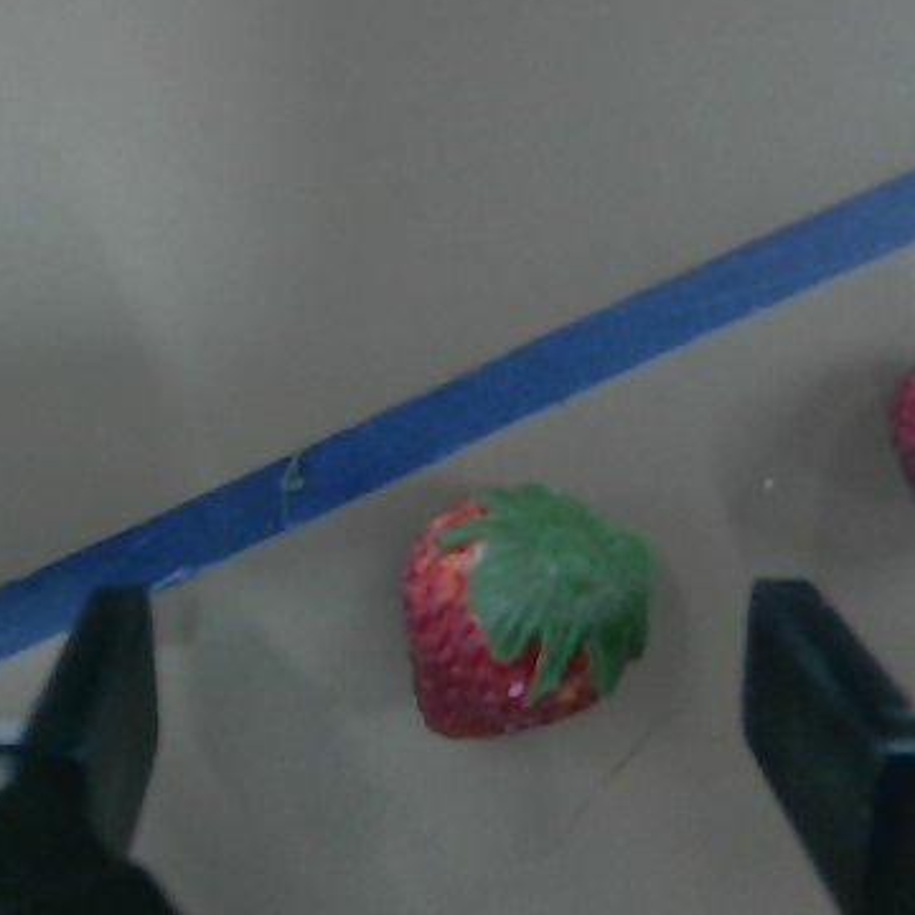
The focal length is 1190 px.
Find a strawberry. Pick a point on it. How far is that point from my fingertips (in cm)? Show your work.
Where the fingertips would meet: at (450, 631), depth: about 15.9 cm
Strawberry: at (524, 588), depth: about 14.0 cm
Ahead = object depth - fingertip depth = 14.0 - 15.9 = -1.9 cm
Right of the fingertips: about 0.7 cm
Down from the fingertips: about -1.0 cm
Distance = sqrt(ahead^2 + right^2 + down^2) = sqrt((-1.9)^2 + 0.7^2 + (-1.0)^2) = 2.3 cm
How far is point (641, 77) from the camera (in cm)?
15.7
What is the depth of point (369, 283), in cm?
15.7
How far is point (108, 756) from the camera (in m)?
0.124
